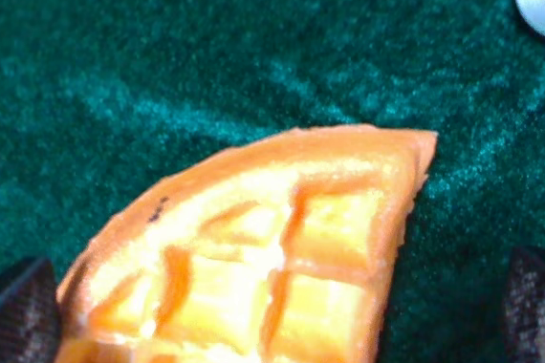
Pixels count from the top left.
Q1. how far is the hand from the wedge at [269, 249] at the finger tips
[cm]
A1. 0.9

